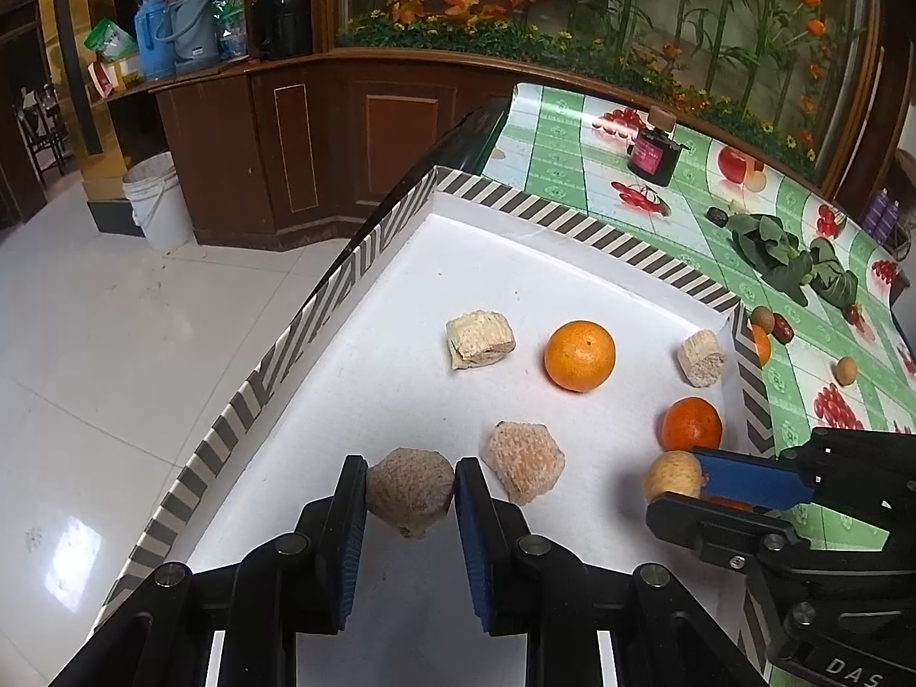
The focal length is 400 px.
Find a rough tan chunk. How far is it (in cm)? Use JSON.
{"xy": [521, 453], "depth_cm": 14.6}
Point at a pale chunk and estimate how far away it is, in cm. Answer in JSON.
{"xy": [481, 338], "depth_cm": 16.9}
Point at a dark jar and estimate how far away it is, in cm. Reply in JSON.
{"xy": [652, 154], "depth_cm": 35.2}
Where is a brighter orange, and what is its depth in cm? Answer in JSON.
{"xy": [579, 352], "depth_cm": 16.6}
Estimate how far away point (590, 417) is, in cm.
17.8
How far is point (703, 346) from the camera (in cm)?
18.1
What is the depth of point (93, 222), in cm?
169.0
